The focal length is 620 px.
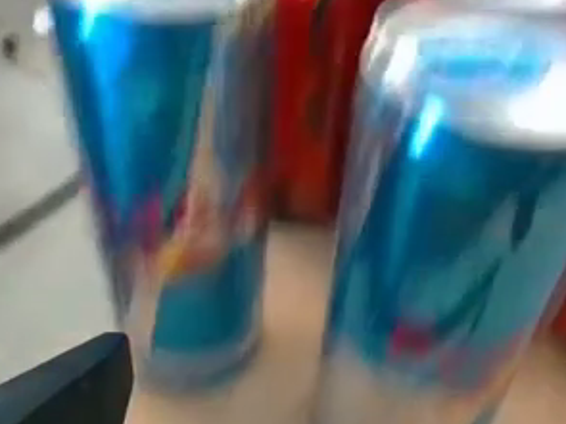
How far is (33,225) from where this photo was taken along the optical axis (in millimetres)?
1680

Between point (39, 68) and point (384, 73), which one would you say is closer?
point (384, 73)

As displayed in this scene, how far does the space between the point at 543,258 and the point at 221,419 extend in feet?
0.408

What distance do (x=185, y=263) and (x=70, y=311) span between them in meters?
1.389

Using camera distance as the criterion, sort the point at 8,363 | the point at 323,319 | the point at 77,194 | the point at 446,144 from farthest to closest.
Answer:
the point at 77,194, the point at 8,363, the point at 323,319, the point at 446,144

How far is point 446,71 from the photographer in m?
0.111

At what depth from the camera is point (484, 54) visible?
115mm

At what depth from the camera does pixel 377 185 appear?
12.4cm

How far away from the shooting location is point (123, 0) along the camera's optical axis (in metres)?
0.124

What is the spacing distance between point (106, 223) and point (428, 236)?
86 mm

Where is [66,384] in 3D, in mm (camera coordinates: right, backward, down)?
(-29, -83, 23)

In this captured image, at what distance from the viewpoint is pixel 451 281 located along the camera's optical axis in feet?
0.409

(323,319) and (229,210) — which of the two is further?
(323,319)

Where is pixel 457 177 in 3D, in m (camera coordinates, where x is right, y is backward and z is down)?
(0.031, -0.111, -0.006)

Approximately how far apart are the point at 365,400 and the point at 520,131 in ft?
0.289

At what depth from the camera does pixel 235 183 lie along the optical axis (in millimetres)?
157

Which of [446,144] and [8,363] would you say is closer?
[446,144]

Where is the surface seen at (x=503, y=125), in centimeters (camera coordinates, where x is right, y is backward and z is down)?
(3.7, -10.4, -1.4)

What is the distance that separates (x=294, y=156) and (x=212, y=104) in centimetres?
10.7

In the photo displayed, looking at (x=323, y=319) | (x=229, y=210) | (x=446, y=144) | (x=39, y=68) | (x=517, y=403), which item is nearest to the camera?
(x=446, y=144)

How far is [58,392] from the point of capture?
0.080 metres

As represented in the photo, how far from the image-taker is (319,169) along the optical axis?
0.808 ft

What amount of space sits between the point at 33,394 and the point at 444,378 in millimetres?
98
